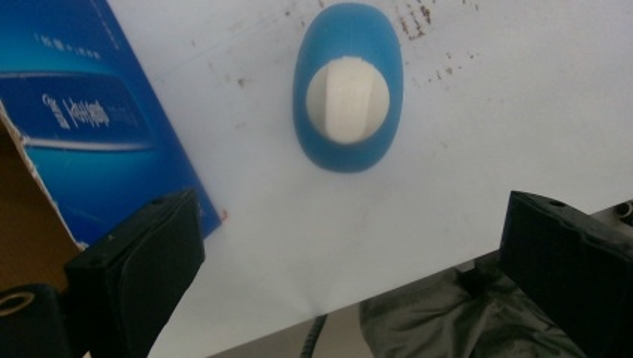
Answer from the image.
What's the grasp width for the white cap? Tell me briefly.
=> It measures about 3.2 cm.
